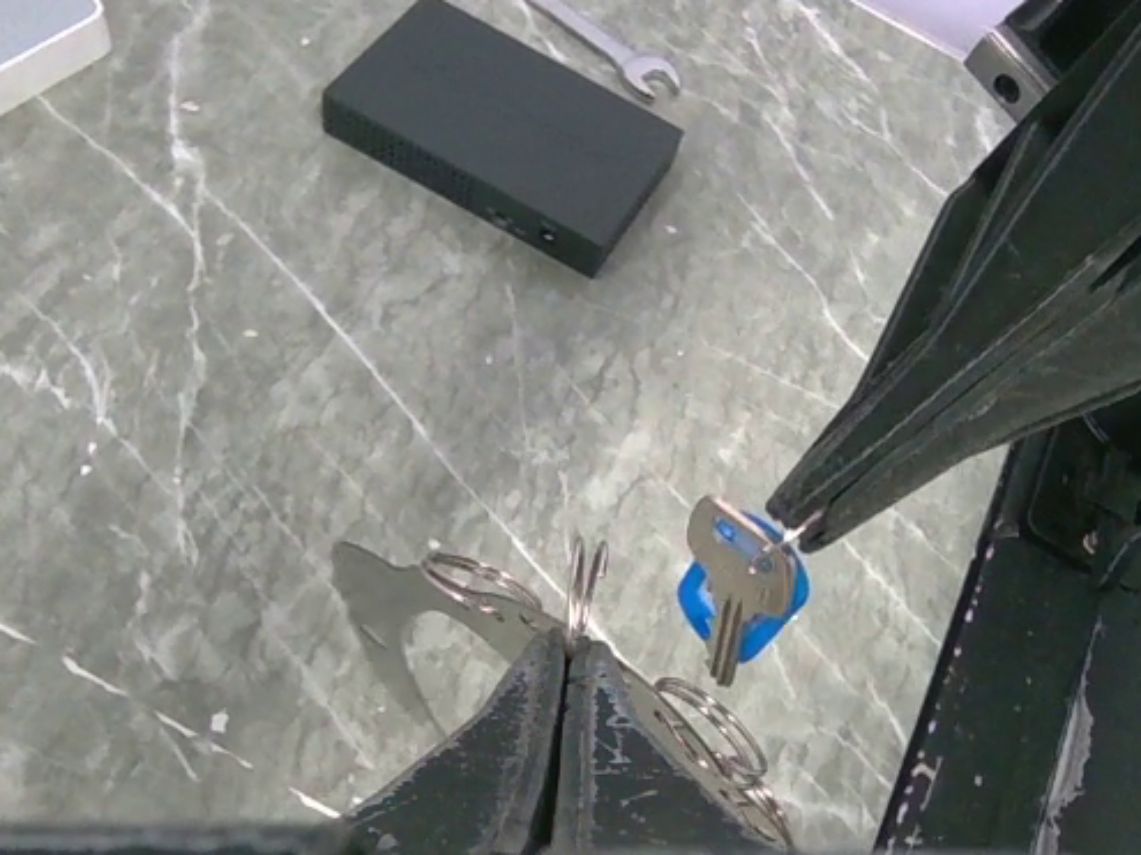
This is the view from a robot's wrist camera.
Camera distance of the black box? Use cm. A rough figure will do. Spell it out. fifty centimetres
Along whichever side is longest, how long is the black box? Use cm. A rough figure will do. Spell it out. sixteen centimetres
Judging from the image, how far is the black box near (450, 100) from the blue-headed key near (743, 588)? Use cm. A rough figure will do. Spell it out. forty-one centimetres
